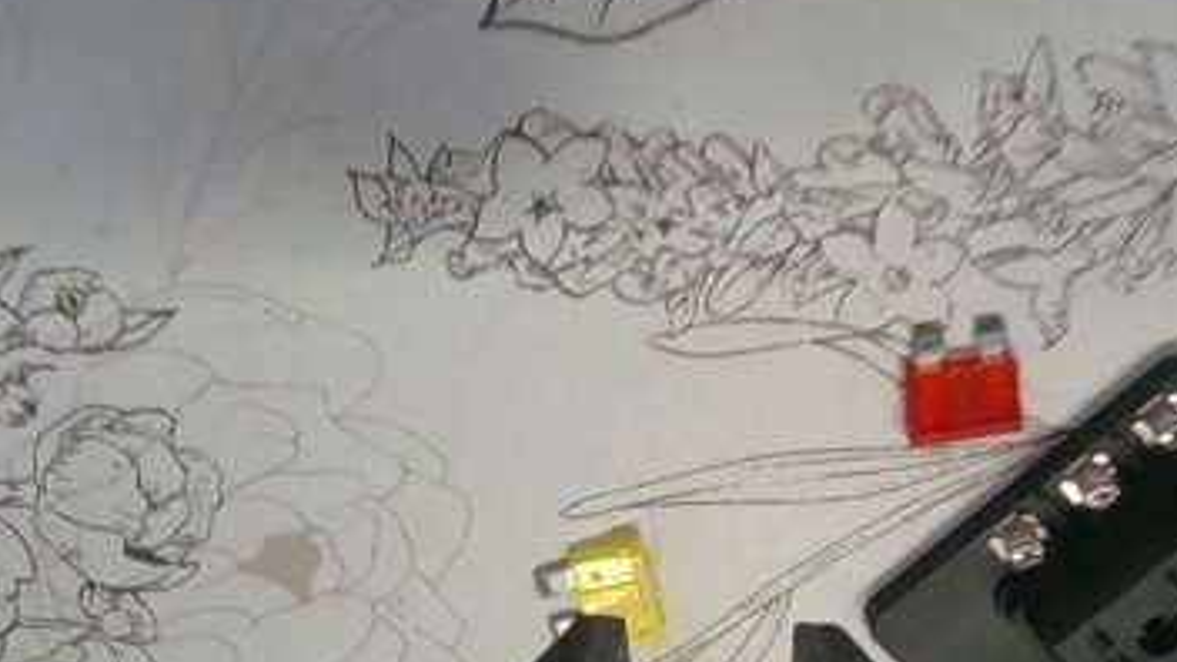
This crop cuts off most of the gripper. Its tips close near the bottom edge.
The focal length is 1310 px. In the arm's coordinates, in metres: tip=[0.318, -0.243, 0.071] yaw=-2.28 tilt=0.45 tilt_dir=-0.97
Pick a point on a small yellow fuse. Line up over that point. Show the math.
Small yellow fuse: pixel (603, 570)
Where the gripper would land: (629, 428)
Offset right in the image ≈ -0.005 m
Offset up in the image ≈ -0.025 m
Image right, in the arm's axes = (cos(yaw), sin(yaw)) = (cos(-2.28), sin(-2.28)) = (-0.651, -0.759)
Image up, in the arm's axes = (-sin(yaw), cos(yaw)) = (0.759, -0.651)
Move = offset right × image right + offset up × image up = -0.005 × (-0.651, -0.759) + (-0.025) × (0.759, -0.651) = (-0.016, 0.020) m
Goal = tip + move = (0.318, -0.243) + (-0.016, 0.020) = (0.302, -0.223) m
Length of the move = √((-0.016)² + 0.020²) = 0.026 m
Already lined up (within 0.02 m)? 0.026 ≥ 0.02, so no
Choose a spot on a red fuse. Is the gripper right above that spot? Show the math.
Red fuse: pixel (961, 392)
Where the gripper would land: (629, 428)
Offset right in the image ≈ 0.053 m
Offset up in the image ≈ 0.004 m
Image right, in the arm's axes = (cos(yaw), sin(yaw)) = (cos(-2.28), sin(-2.28)) = (-0.651, -0.759)
Image up, in the arm's axes = (-sin(yaw), cos(yaw)) = (0.759, -0.651)
Move = offset right × image right + offset up × image up = 0.053 × (-0.651, -0.759) + 0.004 × (0.759, -0.651) = (-0.031, -0.043) m
Goal = tip + move = (0.318, -0.243) + (-0.031, -0.043) = (0.287, -0.286) m
Length of the move = √((-0.031)² + (-0.043)²) = 0.053 m
Lined up (within 0.02 m)? 0.053 ≥ 0.02, so no
